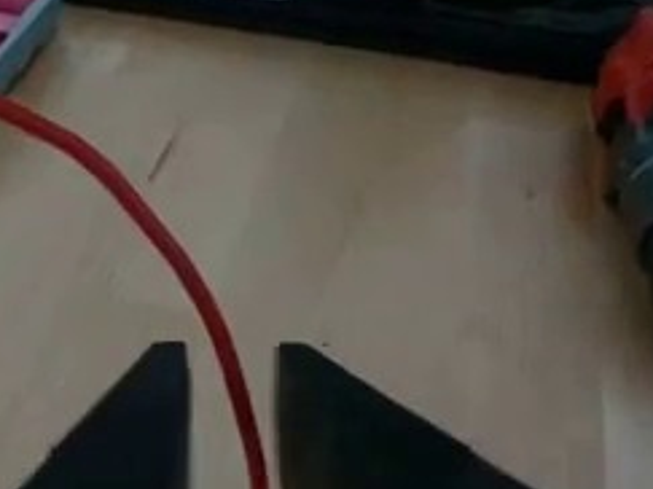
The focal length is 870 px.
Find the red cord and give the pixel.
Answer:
(108, 175)

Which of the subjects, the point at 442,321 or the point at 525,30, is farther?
the point at 525,30

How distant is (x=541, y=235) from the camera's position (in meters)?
0.353

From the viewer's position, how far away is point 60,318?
291 mm

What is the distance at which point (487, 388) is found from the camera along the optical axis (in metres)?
0.294

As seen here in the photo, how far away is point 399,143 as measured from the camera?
1.269 feet

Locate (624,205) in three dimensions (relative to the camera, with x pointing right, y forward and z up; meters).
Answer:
(0.105, 0.339, 0.014)

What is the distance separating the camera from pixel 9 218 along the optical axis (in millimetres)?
324

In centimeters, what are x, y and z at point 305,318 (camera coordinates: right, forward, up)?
(-0.8, 30.5, -2.5)

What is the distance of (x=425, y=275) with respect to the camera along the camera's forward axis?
0.329 metres

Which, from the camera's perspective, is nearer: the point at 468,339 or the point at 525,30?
the point at 468,339

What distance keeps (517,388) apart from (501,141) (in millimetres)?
136

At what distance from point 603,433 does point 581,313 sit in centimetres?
5.1

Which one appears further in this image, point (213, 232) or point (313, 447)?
point (213, 232)

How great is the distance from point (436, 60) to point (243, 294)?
186 mm

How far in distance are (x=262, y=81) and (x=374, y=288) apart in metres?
0.139

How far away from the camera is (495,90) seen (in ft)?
1.394

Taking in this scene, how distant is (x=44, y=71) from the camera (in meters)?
0.400
